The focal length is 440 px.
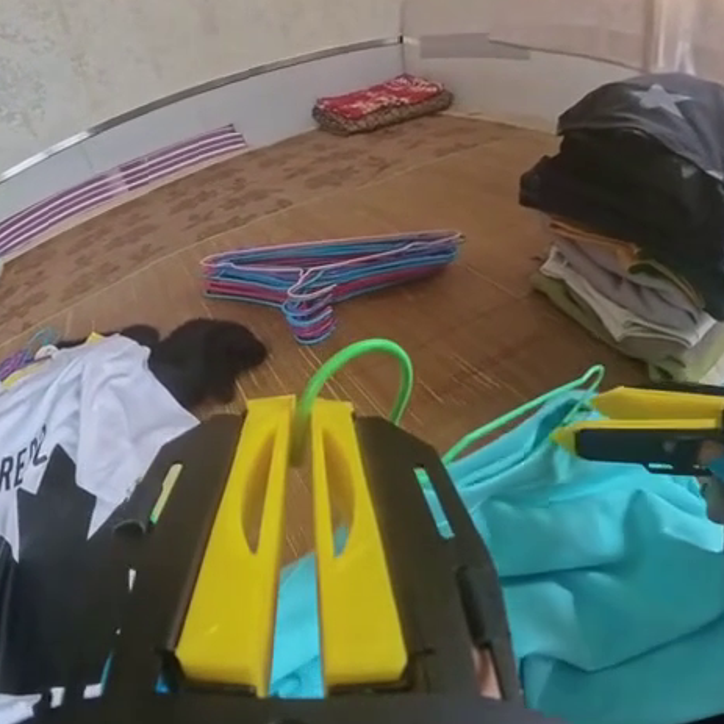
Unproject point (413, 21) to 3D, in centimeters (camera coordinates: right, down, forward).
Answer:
(34.6, -191.3, 208.5)

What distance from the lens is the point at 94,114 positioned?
1.633 m

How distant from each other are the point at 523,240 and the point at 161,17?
1929 millimetres

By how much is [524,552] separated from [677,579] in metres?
0.150

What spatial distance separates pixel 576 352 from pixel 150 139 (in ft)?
6.807

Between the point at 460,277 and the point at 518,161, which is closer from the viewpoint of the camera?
the point at 460,277

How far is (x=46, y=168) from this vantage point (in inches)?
63.83

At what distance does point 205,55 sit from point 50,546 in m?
2.214

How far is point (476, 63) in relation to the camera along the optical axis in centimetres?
188.8

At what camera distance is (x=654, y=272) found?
20.25 inches

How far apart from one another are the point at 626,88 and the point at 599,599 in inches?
25.04

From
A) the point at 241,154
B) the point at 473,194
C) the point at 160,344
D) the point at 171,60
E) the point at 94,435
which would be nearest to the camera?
the point at 94,435

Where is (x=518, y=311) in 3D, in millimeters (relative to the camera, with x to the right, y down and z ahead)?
(268, -87, 734)

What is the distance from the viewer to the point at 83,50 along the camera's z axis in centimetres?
145.2

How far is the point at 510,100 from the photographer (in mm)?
1820

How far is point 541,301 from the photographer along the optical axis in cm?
74.8

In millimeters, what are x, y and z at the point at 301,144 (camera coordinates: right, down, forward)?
(-268, -1048, 1976)

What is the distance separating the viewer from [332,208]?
123.1cm

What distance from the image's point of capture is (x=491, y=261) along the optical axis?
2.859 feet

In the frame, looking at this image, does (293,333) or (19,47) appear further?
(19,47)

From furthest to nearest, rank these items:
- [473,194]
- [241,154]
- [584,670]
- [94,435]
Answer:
[241,154] > [473,194] > [94,435] > [584,670]

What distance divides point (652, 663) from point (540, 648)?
0.344 feet

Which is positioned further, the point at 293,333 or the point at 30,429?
the point at 293,333
